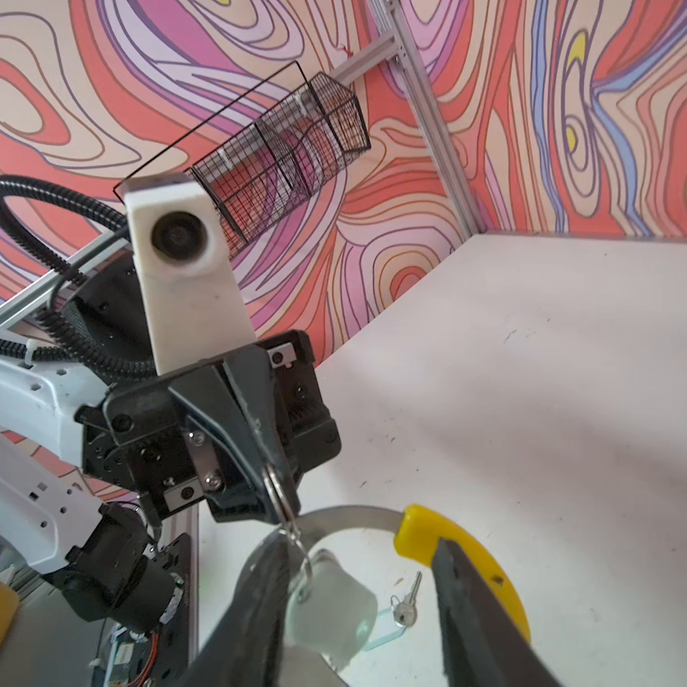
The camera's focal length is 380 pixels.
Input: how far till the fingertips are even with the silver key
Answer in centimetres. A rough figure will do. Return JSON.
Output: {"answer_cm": 13}
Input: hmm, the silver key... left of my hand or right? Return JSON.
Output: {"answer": "right"}
